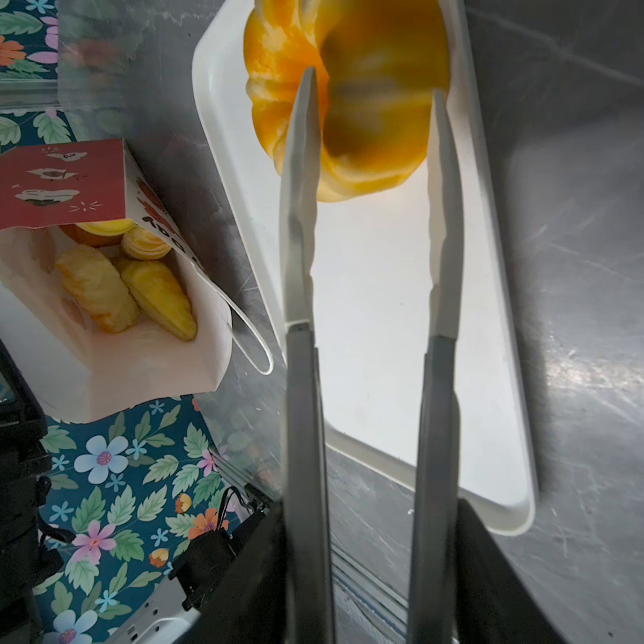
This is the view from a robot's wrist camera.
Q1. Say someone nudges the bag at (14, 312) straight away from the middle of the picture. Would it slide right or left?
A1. Left.

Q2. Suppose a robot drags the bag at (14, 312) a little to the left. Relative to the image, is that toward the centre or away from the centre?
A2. Away from the centre.

